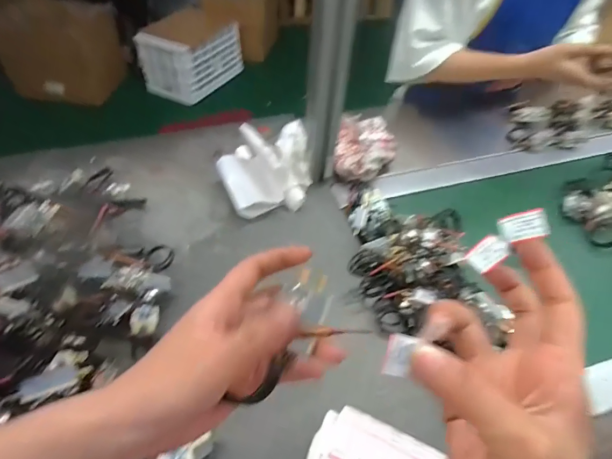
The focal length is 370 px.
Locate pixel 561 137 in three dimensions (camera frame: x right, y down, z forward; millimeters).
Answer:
(498, -179, 719)

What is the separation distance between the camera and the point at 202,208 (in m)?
0.568

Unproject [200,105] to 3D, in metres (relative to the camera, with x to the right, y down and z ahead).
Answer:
(-0.597, -0.703, 2.091)

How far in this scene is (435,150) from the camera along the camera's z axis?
3.026 ft

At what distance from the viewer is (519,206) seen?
2.689 ft

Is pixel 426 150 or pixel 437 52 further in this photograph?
pixel 426 150

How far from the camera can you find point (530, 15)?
2.310ft

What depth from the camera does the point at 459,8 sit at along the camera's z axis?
672 mm

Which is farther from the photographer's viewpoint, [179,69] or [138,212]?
[179,69]

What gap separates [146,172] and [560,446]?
665mm

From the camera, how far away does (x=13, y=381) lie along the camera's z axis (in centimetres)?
28.2

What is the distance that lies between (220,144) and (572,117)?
721 mm

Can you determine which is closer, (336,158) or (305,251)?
(305,251)

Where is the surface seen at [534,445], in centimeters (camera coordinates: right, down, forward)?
(8.9, 8.4, 14.3)

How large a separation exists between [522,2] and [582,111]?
26.9cm

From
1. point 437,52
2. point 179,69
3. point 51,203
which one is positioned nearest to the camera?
point 51,203

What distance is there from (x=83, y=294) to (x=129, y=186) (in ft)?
0.661

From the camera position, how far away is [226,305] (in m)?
0.215

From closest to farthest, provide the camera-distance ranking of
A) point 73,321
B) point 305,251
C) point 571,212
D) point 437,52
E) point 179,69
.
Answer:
point 305,251 → point 73,321 → point 571,212 → point 437,52 → point 179,69

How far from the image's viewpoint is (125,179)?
61.8cm

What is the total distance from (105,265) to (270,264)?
342mm

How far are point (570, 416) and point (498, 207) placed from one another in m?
0.763

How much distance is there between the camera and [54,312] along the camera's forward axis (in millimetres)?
412
